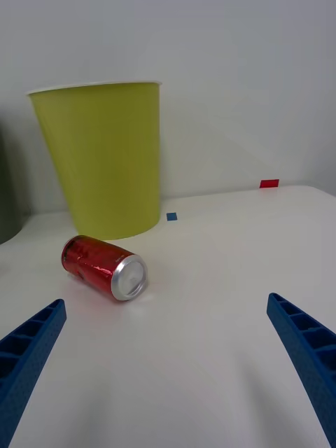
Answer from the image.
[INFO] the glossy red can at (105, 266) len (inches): 4
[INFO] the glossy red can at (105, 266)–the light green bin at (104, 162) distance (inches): 7
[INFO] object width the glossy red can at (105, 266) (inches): 2
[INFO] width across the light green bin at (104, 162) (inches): 7
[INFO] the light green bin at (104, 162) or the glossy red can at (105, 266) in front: glossy red can
